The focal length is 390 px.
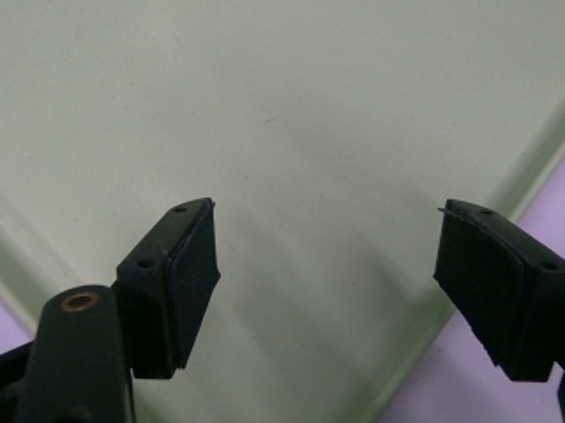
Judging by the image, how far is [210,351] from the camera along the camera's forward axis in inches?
4.99

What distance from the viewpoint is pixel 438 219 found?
0.137 meters

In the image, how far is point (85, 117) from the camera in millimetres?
154

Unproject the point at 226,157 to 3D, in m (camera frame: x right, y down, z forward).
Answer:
(-0.021, -0.021, 0.147)

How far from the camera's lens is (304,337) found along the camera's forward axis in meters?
0.127

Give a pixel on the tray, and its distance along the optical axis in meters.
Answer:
(274, 106), 0.153 meters

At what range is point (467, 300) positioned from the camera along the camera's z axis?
0.088 meters

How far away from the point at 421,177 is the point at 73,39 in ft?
0.511

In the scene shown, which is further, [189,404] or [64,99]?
[64,99]

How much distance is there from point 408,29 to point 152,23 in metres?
0.111

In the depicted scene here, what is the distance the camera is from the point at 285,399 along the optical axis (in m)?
0.122

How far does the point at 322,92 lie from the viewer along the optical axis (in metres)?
0.154

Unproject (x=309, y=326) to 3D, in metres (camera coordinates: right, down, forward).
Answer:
(0.009, 0.039, 0.128)

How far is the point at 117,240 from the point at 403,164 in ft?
0.357

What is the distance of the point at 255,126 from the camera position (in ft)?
0.495

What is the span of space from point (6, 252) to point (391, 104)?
0.154 metres

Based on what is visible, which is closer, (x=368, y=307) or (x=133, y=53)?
(x=368, y=307)
